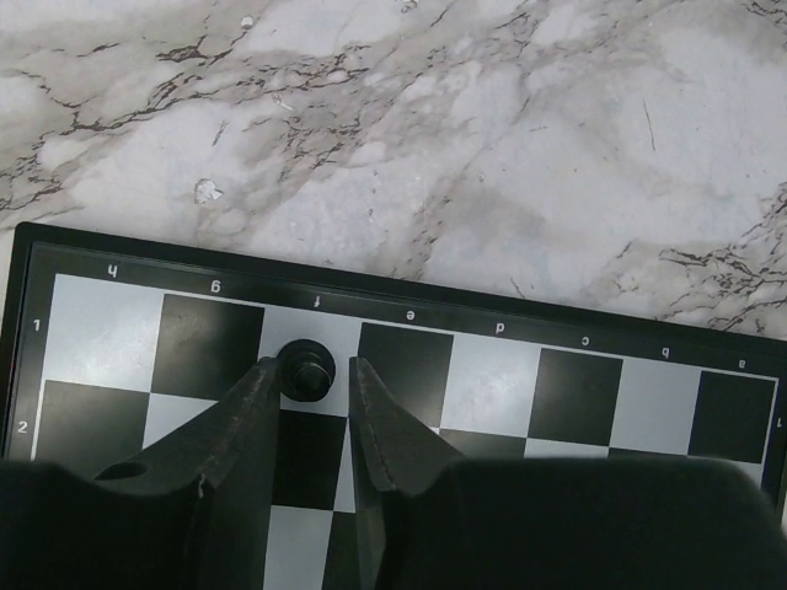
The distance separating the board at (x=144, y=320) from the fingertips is 57 mm.
